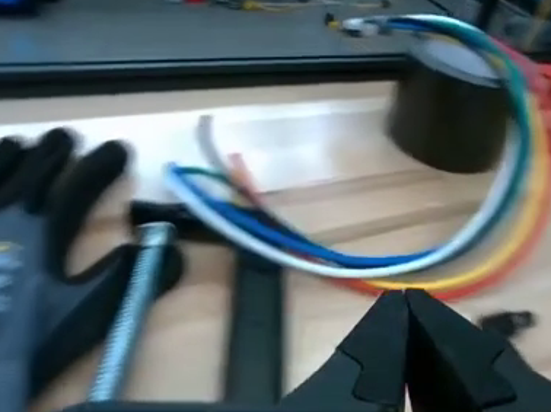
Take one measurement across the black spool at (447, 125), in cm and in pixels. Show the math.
Physical span ~ 8.6 cm
Edge pixels: (434, 166), (471, 53)
Span in the image = sqrt((471 - 434)**2 + (166 - 53)**2) = 119 px
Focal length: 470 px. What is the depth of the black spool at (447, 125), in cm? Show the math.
Distance from the camera = focal length * physical span / span in the image = 470 * 8.6 / 119 = 34.0 cm
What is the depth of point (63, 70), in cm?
34.0
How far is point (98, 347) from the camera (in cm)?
20.6
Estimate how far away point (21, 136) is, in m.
0.30
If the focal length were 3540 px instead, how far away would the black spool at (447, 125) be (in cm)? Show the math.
Distance from the camera = focal length * physical span / span in the image = 3540 * 8.6 / 119 = 255.8 cm
